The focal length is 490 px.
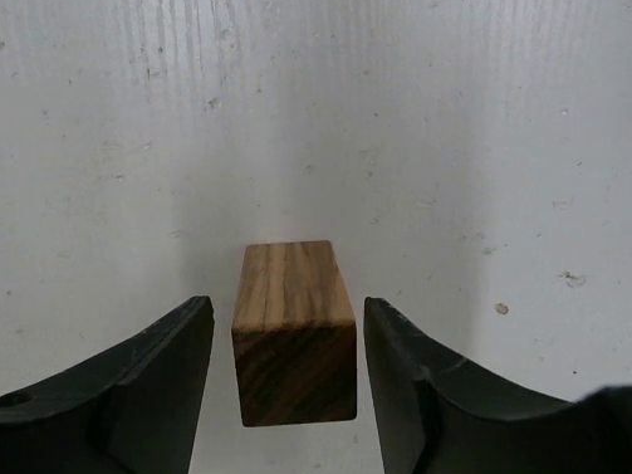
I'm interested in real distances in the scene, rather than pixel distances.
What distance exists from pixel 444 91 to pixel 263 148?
2.36 inches

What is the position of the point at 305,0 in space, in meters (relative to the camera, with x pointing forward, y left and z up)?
(0.146, 0.003, 0.069)

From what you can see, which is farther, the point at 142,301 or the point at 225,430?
the point at 225,430

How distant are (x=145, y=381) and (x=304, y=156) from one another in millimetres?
92

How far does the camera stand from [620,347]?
194 mm

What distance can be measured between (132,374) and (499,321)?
0.142 m

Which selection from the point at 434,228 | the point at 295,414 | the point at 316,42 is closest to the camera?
the point at 295,414

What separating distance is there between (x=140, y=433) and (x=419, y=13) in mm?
135

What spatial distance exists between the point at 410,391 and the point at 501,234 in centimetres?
10.5

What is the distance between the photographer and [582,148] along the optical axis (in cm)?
16.7

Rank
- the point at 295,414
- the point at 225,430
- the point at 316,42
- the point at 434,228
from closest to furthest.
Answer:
the point at 295,414, the point at 316,42, the point at 434,228, the point at 225,430

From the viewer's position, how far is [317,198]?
6.49 inches

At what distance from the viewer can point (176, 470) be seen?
109mm

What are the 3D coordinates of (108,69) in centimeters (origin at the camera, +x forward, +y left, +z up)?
(14.7, 6.2, 5.0)

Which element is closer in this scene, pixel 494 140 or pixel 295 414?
pixel 295 414

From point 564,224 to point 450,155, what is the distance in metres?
0.050

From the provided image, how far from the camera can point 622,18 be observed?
0.154 m

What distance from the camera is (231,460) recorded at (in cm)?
19.7

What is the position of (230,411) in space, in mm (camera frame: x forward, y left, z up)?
(189, 33, -68)

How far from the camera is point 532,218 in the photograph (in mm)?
173

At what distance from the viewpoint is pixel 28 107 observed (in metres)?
0.148

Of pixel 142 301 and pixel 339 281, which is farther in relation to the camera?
pixel 142 301

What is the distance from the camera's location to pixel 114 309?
0.172 metres
